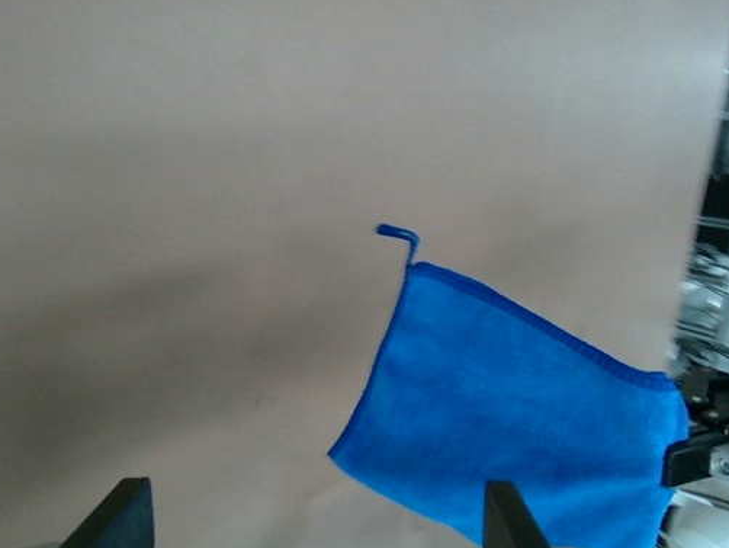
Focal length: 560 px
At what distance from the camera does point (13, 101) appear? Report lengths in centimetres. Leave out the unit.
43.5
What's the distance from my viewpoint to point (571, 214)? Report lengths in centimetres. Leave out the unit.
105.8
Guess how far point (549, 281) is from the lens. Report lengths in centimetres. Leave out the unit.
105.7
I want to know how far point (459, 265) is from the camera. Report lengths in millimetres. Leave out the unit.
858
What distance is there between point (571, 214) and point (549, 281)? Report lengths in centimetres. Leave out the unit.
13.0
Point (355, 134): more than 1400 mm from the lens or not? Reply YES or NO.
NO.
